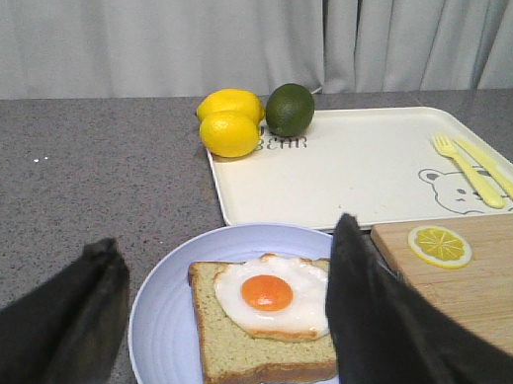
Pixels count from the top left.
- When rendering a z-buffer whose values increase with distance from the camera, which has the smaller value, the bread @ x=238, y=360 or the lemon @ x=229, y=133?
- The bread.
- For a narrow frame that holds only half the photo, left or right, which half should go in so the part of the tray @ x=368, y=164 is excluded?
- Left.
